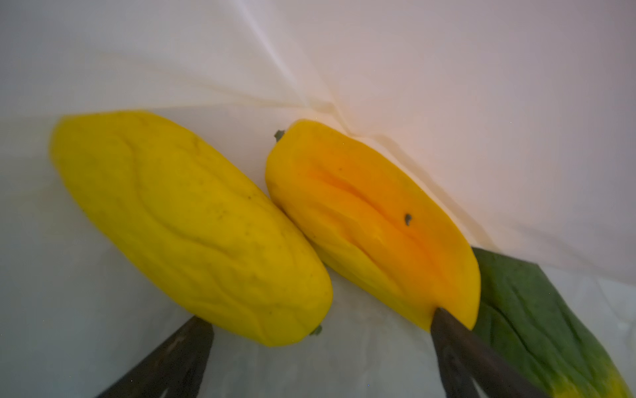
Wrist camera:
What's the straight distance from point (381, 378) over to point (543, 357) in cm? Return JSON.
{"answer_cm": 7.7}
What's the straight distance from point (426, 315) over to point (360, 190) in cm? Return JSON.
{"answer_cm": 5.7}
What's the straight distance from point (481, 293) over to point (349, 157) in cm? Return JSON.
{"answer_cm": 10.1}
i need the depth for point (381, 378)
[cm] Return JSON.
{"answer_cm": 11.4}
Let me know whether point (543, 357) is farther from the camera than 18 cm. Return JSON.
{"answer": false}
Depth to point (158, 232), please. [cm] Return JSON.
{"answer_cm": 7.7}
Is point (426, 315) in excess of 4 cm from the lens? Return JSON.
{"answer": true}
